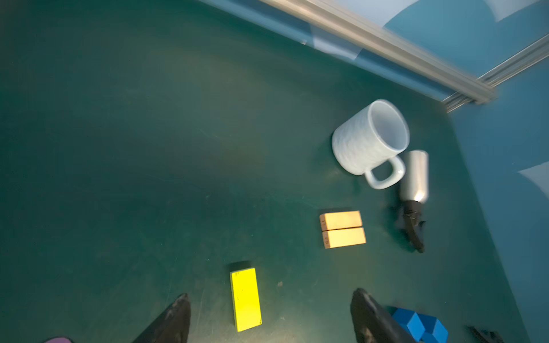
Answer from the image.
### Exercise: find the lateral displacement from the fingertips to the yellow-green block at x=243, y=277. Roughly is fine. Say it as you would aloud.
Left by thirty-two millimetres

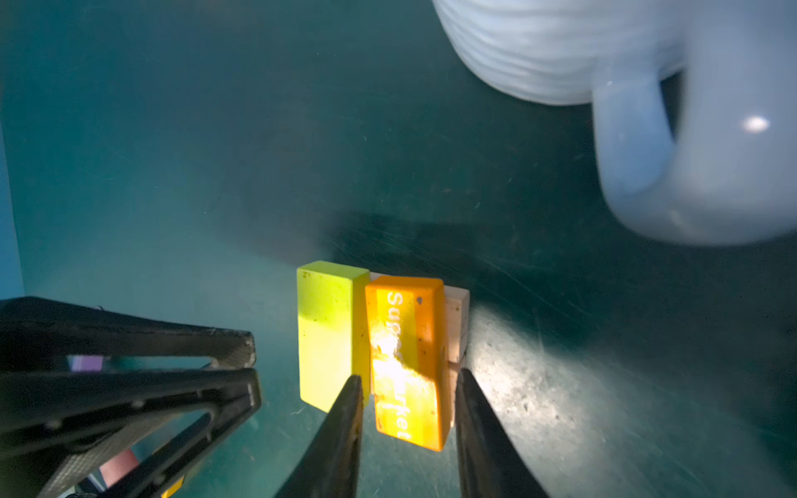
### Exercise: find the lateral displacement from the fingertips to the orange bar at x=405, y=303. Roughly is fine. Say it as you would aloud.
Right by three millimetres

